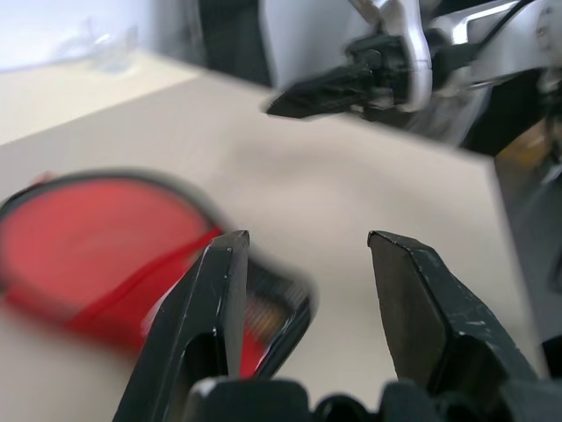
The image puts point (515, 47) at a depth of 24.9 cm.
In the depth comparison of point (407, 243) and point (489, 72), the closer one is point (407, 243).
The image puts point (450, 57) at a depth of 24.3 cm.
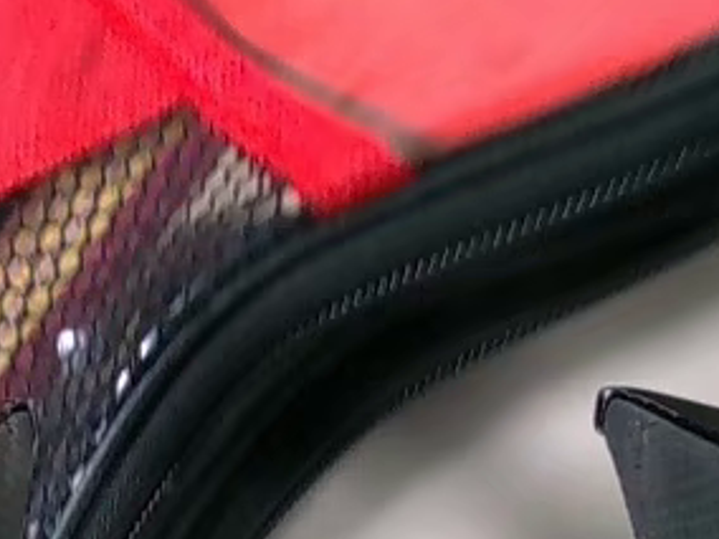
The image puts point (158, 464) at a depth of 13.5 cm.
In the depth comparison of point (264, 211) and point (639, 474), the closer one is point (639, 474).
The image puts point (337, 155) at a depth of 13.3 cm.
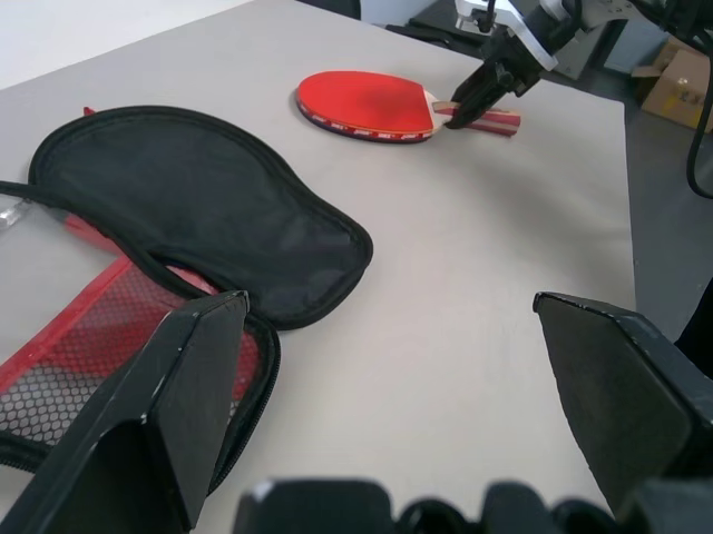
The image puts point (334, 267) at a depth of 30.7 cm.
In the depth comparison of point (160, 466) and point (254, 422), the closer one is point (160, 466).
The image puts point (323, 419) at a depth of 23.6 cm.
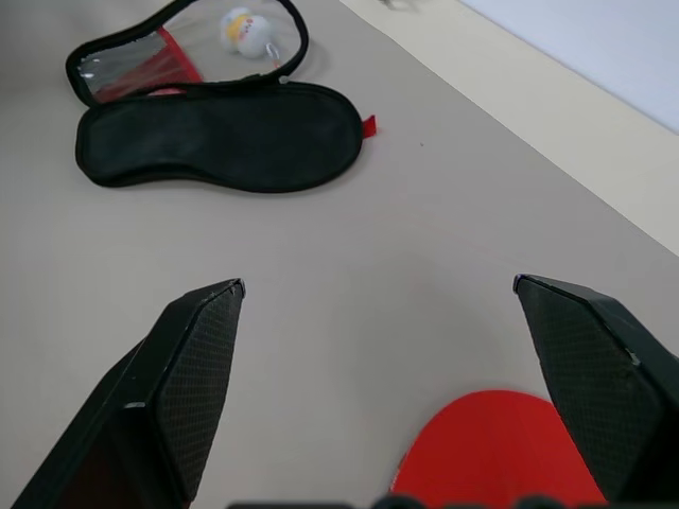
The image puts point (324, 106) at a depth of 43.5 cm.
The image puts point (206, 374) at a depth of 7.7 cm.
